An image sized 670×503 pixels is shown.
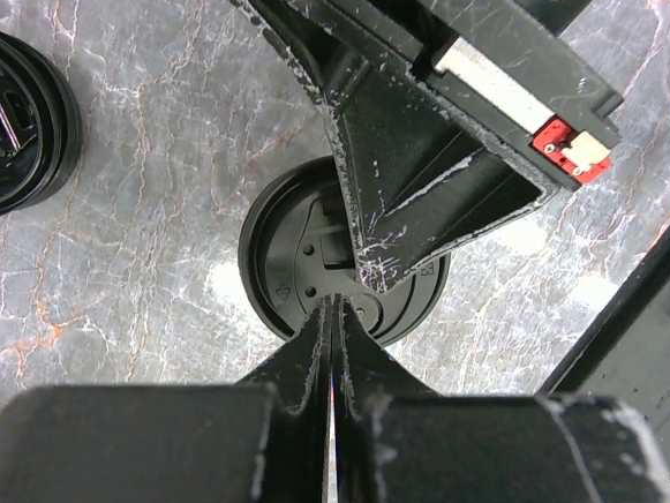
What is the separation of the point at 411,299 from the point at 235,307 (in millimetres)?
139

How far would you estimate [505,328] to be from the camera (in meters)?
0.31

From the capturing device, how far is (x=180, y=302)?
11.17 inches

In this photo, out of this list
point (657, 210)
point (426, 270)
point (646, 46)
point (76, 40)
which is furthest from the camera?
point (657, 210)

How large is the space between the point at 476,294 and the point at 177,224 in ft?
0.65

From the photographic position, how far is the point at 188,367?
0.29 metres

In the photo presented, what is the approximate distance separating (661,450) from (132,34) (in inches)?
18.17

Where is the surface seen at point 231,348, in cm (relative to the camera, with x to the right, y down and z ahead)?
(-6.7, 6.3, 29.4)

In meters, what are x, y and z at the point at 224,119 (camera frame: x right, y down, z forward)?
(-0.064, -0.077, 0.263)

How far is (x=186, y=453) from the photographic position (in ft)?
0.10

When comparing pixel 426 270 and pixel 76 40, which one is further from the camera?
pixel 76 40

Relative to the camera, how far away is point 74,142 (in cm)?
23.1

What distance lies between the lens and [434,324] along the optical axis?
303 mm

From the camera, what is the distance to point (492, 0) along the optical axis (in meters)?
0.08

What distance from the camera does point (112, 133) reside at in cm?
25.8

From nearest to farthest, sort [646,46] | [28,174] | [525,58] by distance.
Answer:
[525,58]
[28,174]
[646,46]

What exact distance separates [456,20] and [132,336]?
0.27m

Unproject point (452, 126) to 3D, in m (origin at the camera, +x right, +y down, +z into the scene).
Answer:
(0.032, -0.034, 0.123)

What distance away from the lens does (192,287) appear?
0.28 m

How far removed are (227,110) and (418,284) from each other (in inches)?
6.12

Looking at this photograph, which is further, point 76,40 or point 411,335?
point 411,335

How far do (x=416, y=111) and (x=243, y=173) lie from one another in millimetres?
168
